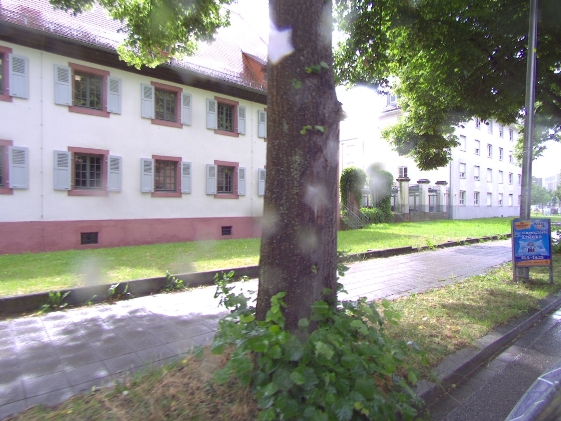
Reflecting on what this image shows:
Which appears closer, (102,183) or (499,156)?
(102,183)

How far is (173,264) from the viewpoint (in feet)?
25.7

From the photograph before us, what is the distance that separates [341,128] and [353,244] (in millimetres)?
10306

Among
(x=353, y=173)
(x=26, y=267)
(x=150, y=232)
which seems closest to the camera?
(x=26, y=267)

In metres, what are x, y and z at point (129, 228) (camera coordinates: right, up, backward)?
(-6.10, -0.72, -13.89)

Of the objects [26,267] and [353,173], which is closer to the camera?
[26,267]

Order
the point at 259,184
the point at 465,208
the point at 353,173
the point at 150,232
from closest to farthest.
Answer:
the point at 150,232
the point at 259,184
the point at 353,173
the point at 465,208

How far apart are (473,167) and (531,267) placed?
3422cm

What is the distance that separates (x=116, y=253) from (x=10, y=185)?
5069 millimetres

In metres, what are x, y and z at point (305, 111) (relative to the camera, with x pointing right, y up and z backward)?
(0.18, 0.71, -2.60)

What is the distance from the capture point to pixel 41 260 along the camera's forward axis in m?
8.48

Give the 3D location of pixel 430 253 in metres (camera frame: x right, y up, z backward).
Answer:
(4.47, -1.24, -10.57)

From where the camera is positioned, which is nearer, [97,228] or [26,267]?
[26,267]

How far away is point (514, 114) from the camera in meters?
15.2

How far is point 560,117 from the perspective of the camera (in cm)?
1113

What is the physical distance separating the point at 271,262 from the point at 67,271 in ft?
14.4

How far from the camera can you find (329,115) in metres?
2.78

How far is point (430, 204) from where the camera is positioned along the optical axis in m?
30.8

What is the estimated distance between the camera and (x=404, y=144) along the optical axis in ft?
48.8

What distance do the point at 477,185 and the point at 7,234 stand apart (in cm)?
4016

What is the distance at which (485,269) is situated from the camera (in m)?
8.18

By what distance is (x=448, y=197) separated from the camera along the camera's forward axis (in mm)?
34469

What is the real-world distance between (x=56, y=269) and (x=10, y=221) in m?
6.21
